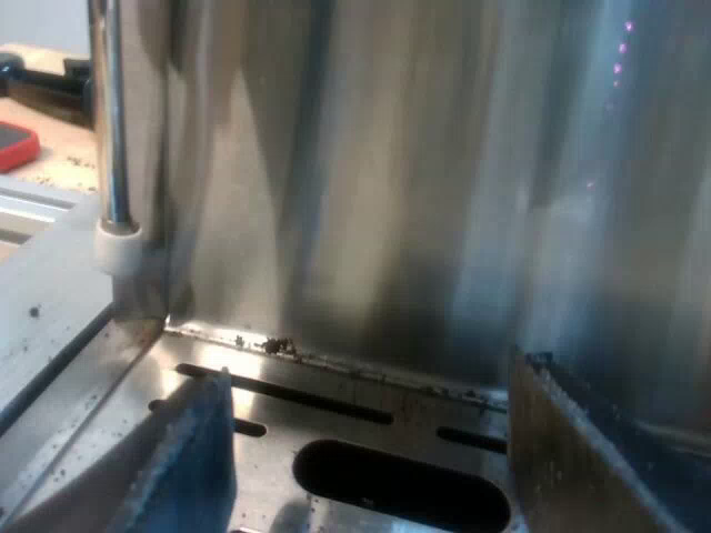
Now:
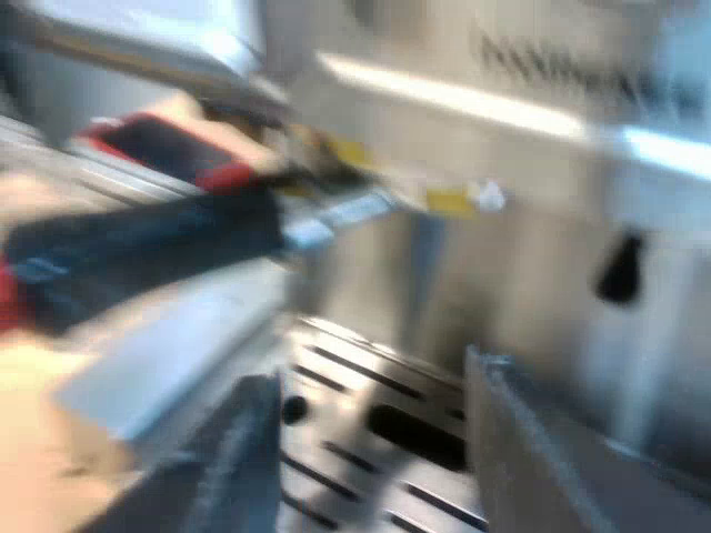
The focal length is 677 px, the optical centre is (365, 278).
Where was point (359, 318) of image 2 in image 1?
[255, 310]
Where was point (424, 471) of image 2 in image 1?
out of view
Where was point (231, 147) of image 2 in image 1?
[8, 120]
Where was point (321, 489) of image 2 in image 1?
out of view
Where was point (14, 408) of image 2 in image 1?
out of view
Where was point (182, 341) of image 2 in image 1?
out of view
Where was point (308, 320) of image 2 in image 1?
[170, 326]
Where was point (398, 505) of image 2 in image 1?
out of view
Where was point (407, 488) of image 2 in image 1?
out of view
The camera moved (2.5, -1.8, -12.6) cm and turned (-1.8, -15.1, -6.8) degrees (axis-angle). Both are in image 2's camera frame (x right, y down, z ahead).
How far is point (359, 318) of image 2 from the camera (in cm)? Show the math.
Match in image 1: (255, 310)
Lens distortion: small
With the camera's turn undone = (255, 310) rotated by (1.8, 15.1, 6.8) degrees = (433, 286)
Disparity in x = 433 - 359 = 74 px
Pixels from centre = 433 - 365 = 68 px
Depth = (focal length * move right - pixels from centre * move ahead) / disparity = (677 * 2.5 - 68 * (-12.6)) / 74 = (1692.5 - (-856.8)) / 74 = 2549.3 / 74 = 34.5 cm
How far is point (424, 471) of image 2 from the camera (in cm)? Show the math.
Match in image 1: out of view, so can't triangulate
Depth by eye: about 28.3 cm
